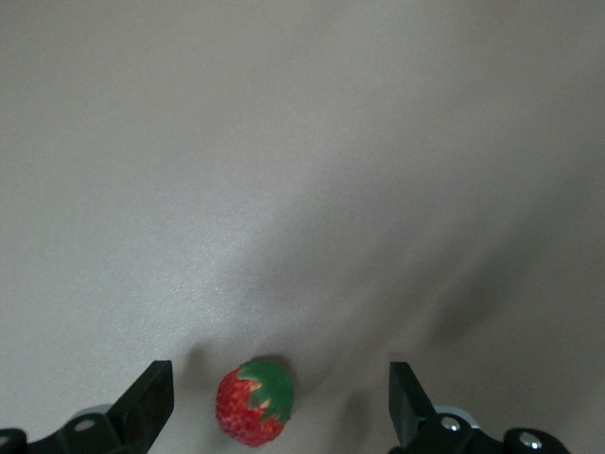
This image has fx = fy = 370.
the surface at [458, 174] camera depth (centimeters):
17.7
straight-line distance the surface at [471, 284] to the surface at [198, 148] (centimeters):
14.5
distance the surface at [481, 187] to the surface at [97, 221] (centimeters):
18.5
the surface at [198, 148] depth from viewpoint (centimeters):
17.8
